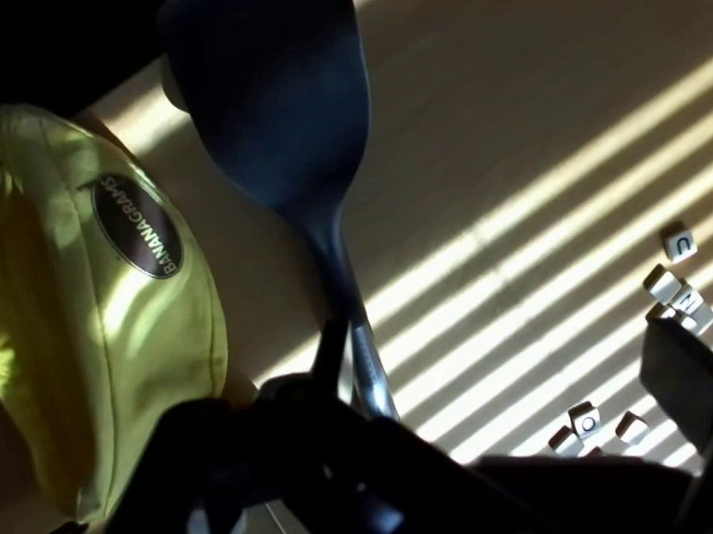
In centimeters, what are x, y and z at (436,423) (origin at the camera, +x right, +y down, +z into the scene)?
(5.2, 10.1, 34.8)

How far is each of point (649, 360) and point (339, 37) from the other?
188 mm

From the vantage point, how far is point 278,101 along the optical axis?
0.25m

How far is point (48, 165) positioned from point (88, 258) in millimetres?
42

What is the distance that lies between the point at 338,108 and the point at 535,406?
0.23m

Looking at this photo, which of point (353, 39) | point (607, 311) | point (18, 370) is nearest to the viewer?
point (353, 39)

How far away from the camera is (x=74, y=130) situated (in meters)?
0.25

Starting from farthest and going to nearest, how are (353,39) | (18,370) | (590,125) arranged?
(590,125) > (18,370) > (353,39)

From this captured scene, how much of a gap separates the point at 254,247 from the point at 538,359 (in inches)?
7.66

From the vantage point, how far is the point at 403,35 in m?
0.29

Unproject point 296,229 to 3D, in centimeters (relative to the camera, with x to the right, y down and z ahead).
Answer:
(-3.0, -1.9, 27.6)

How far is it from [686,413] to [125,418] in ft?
0.80

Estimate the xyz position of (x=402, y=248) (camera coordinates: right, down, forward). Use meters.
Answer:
(0.028, -0.011, 0.320)

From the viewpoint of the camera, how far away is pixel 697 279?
35.5 centimetres

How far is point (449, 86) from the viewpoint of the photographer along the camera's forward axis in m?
0.30

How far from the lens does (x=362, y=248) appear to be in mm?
317

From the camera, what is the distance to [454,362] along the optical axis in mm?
340

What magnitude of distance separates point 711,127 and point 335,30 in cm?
25.0

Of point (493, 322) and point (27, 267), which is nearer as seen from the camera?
point (27, 267)

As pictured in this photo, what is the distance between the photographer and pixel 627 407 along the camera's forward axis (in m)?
0.37

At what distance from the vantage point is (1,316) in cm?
27.9

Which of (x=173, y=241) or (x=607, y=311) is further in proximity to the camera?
(x=607, y=311)

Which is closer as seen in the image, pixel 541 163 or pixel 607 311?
pixel 541 163
